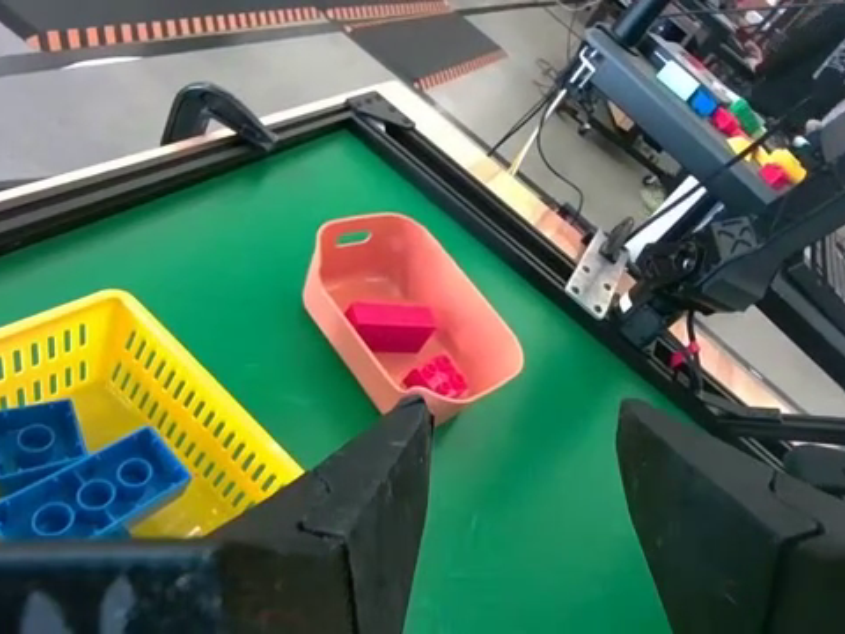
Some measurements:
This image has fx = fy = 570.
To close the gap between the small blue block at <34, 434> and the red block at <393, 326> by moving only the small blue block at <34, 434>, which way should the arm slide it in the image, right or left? right
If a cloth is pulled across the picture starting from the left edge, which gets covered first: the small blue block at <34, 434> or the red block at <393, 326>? the small blue block
